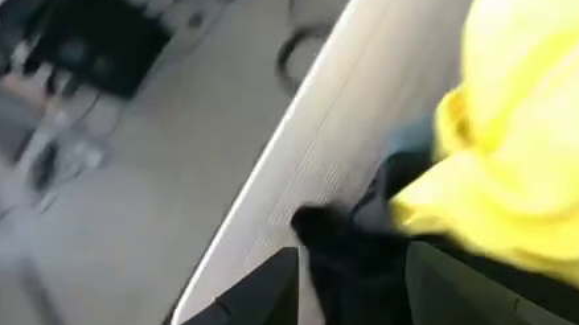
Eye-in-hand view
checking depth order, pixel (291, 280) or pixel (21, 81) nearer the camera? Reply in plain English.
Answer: Depth-wise, of pixel (291, 280) and pixel (21, 81), the nearer is pixel (291, 280).
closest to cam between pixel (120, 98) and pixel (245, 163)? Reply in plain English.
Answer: Pixel (120, 98) and pixel (245, 163) differ in depth, and the closer of them is pixel (245, 163).
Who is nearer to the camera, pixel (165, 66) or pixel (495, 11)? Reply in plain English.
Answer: Checking pixel (165, 66) against pixel (495, 11), the one with less depth is pixel (495, 11).
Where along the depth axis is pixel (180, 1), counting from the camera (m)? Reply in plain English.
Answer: Measured from the camera, pixel (180, 1) is 2.48 m away.
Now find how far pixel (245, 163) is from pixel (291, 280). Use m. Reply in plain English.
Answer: distance from pixel (291, 280) to pixel (245, 163) is roughly 1.62 m
